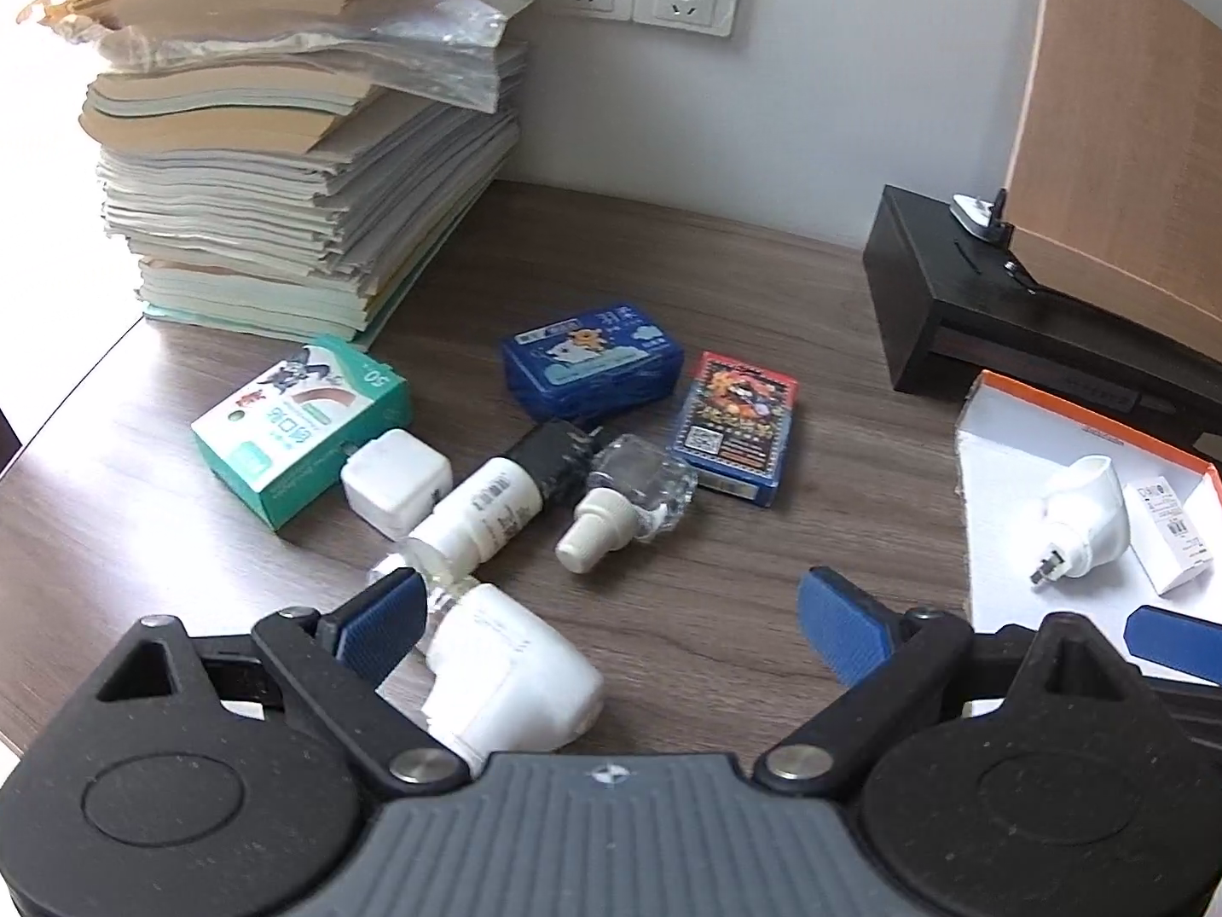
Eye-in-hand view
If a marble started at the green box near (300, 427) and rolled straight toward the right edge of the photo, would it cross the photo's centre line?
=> yes
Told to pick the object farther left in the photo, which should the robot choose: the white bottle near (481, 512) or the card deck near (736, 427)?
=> the white bottle
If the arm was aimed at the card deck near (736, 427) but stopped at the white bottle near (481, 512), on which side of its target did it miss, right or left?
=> left
